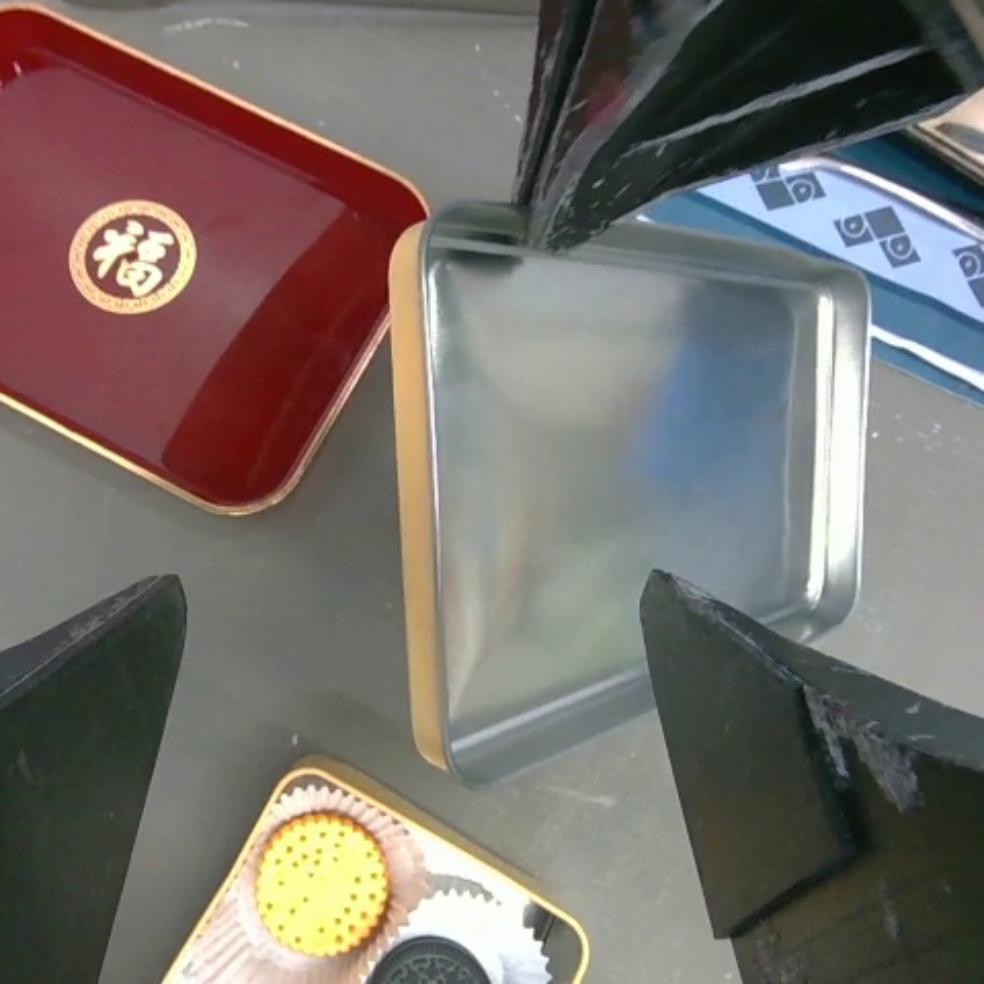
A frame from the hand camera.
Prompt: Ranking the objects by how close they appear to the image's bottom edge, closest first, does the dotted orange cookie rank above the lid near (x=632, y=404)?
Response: yes

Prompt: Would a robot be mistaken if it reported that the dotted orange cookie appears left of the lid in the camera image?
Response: no

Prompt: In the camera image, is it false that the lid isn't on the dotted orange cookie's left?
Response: no

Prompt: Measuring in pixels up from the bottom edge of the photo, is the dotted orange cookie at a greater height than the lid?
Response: no

